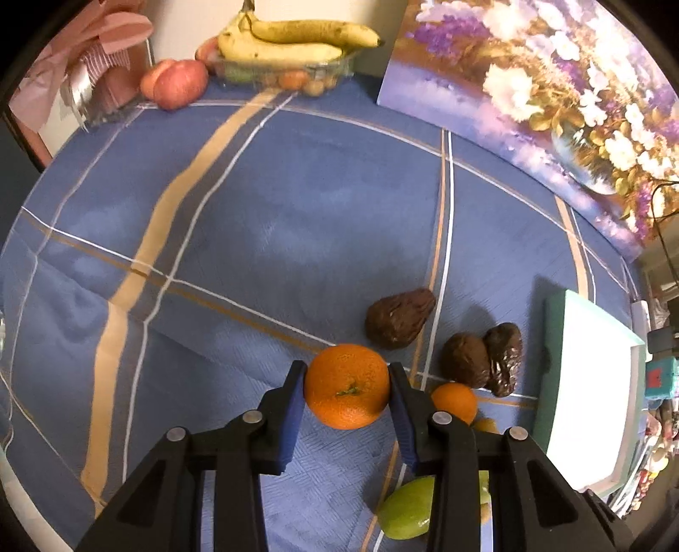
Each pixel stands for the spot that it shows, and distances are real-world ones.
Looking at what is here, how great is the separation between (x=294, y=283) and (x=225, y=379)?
0.080 m

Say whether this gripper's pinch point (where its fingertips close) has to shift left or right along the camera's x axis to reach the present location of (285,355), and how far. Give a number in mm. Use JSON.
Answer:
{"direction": "left", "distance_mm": 37}

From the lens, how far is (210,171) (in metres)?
0.192

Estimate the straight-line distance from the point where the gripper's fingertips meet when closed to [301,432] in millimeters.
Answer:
59

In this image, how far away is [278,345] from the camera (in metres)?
0.162

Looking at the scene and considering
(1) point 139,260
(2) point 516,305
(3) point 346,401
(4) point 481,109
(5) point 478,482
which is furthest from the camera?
(4) point 481,109

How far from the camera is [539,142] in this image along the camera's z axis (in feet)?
0.738

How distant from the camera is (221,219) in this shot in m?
0.181

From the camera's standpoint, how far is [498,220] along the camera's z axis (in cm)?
22.4

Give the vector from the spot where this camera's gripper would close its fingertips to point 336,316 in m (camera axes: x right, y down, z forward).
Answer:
(-0.004, -0.022, 0.043)

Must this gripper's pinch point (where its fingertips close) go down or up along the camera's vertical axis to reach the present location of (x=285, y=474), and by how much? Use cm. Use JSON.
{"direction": "down", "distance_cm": 7.9}

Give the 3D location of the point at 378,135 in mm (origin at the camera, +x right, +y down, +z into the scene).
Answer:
(37, -171, 235)

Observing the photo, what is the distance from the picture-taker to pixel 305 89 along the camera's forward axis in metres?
0.240

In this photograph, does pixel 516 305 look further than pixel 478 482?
Yes

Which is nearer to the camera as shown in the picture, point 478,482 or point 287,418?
point 478,482

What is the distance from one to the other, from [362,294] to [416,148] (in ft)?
0.588

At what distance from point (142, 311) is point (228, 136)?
18.6cm

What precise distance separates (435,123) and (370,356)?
1.010 ft

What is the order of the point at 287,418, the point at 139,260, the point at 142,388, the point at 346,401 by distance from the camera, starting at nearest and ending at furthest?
the point at 287,418 → the point at 346,401 → the point at 142,388 → the point at 139,260

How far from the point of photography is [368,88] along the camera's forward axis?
10.78 inches

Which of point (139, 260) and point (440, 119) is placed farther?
point (440, 119)

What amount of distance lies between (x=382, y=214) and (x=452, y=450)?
0.181 meters

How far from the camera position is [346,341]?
0.170m

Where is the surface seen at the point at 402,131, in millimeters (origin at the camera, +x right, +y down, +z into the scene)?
(66, -187, 244)

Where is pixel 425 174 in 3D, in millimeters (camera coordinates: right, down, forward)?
(80, -120, 225)

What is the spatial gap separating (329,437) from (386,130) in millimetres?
294

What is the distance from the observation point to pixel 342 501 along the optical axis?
137mm
